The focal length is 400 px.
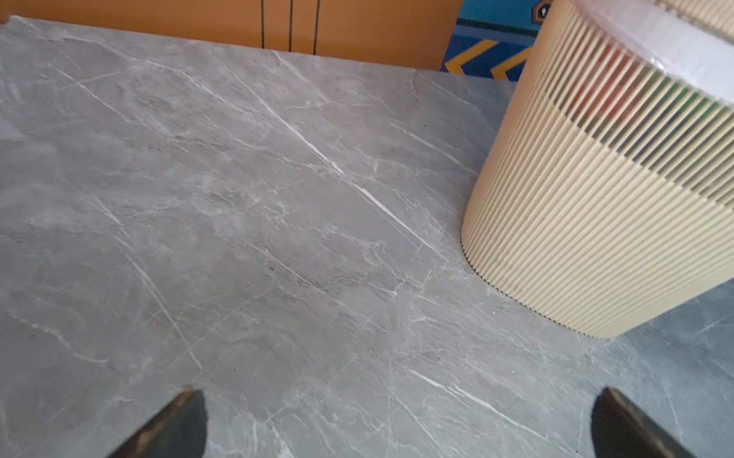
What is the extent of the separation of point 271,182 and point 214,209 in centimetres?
6.2

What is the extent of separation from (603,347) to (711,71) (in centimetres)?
28.7

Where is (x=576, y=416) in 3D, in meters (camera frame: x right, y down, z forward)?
(0.185, 0.152, 0.353)

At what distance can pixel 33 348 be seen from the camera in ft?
1.044

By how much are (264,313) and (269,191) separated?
126 mm

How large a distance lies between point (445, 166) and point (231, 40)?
344mm

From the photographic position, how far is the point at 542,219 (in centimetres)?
31.3

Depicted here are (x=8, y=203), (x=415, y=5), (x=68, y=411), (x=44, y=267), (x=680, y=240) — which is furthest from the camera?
(x=415, y=5)

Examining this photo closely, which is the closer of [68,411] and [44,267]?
[68,411]

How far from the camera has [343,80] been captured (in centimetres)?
55.1

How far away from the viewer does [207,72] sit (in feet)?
1.668

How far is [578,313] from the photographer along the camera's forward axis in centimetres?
37.2

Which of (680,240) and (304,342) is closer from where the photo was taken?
(680,240)

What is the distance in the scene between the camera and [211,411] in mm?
314

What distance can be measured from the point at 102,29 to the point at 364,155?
1.215ft

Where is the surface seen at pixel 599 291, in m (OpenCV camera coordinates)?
(0.203, 0.050, 0.338)

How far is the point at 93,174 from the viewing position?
1.320 ft

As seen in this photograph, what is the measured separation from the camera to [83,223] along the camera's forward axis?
374 millimetres

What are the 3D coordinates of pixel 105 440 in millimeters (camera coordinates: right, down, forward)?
(-171, 129, 297)

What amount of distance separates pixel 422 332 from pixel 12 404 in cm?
29.5

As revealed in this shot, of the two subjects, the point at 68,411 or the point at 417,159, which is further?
the point at 417,159

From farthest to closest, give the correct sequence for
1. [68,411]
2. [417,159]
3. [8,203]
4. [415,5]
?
1. [415,5]
2. [417,159]
3. [8,203]
4. [68,411]

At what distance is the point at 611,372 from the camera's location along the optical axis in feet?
1.247
